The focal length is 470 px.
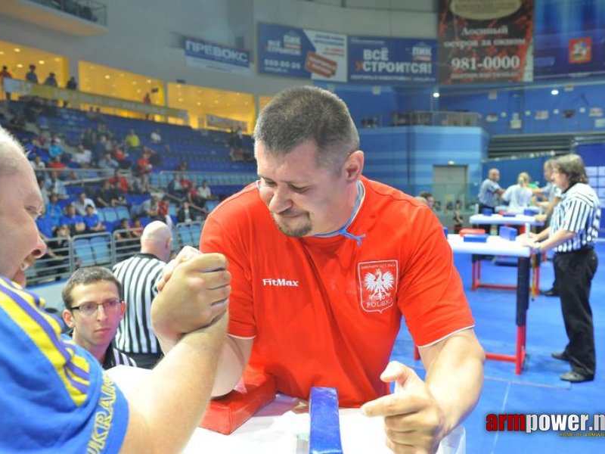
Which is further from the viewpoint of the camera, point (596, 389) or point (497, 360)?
point (497, 360)

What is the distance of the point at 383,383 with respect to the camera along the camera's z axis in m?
1.48

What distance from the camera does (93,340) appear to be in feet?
7.92

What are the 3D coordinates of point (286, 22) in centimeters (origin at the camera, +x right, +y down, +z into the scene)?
(-61, -811, 1858)

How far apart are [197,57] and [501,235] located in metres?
14.6

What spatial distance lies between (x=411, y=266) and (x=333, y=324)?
0.93ft

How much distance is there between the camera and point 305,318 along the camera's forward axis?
1.36 m

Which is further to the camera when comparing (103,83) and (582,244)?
(103,83)

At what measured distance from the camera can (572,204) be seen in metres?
3.78

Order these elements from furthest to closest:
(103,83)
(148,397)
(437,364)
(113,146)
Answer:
1. (103,83)
2. (113,146)
3. (437,364)
4. (148,397)

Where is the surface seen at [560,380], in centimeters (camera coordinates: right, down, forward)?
(208, 124, 378)

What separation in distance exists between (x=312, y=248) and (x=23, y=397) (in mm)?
902

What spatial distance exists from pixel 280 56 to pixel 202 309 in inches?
744

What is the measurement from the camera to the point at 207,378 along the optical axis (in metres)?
0.82

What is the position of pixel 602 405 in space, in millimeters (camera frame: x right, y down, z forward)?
(2127, 1269, 3314)

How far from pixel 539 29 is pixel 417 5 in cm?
490

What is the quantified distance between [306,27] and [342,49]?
1.68m

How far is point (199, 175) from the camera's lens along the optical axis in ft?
44.9

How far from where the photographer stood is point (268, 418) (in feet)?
3.79

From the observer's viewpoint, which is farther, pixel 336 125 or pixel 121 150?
pixel 121 150

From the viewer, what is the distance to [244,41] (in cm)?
1815

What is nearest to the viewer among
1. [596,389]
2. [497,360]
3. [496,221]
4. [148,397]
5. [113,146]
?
[148,397]

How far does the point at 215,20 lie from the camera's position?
1748 cm
